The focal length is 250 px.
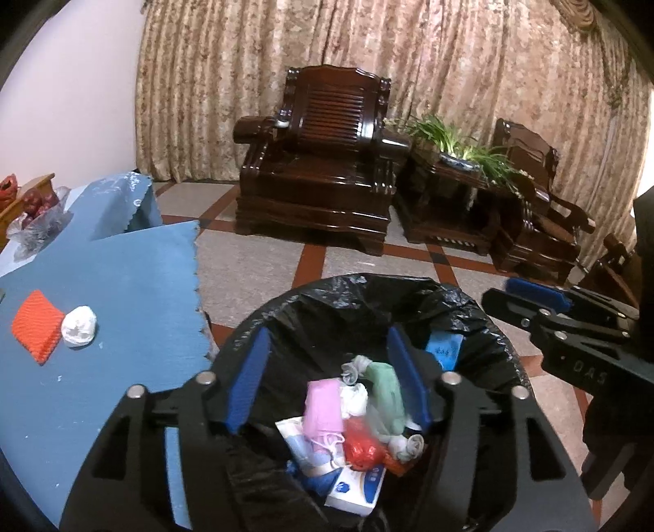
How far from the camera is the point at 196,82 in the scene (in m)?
1.429

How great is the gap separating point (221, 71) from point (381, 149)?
1564mm

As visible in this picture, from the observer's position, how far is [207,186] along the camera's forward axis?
1.854m

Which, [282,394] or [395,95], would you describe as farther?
[395,95]

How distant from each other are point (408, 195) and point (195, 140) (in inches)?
70.45

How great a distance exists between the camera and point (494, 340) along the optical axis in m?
0.241

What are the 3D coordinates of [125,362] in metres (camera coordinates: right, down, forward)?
(-0.234, 0.108, 0.201)

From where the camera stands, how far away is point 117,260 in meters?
0.317

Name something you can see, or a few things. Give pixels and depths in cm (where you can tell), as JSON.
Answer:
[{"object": "blue table", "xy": [123, 287], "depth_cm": 28.3}, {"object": "potted plant", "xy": [458, 143], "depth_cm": 126.2}, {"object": "tube", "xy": [298, 440], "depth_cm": 21.7}, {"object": "black-bagged trash bin", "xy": [360, 295], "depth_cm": 31.0}, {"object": "pink mask", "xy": [323, 405], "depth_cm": 22.6}, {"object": "orange cloth", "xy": [37, 327]}]

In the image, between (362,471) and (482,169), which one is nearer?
(362,471)

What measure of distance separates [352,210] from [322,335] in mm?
968

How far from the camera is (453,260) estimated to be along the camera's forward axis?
1384 mm

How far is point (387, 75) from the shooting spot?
1384mm

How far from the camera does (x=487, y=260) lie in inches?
57.33

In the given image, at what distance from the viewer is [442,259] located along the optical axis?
137.6 cm

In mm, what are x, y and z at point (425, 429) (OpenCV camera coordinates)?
(30, 50, 63)

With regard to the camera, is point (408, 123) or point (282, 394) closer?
point (282, 394)

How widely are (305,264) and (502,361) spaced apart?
3.329 feet
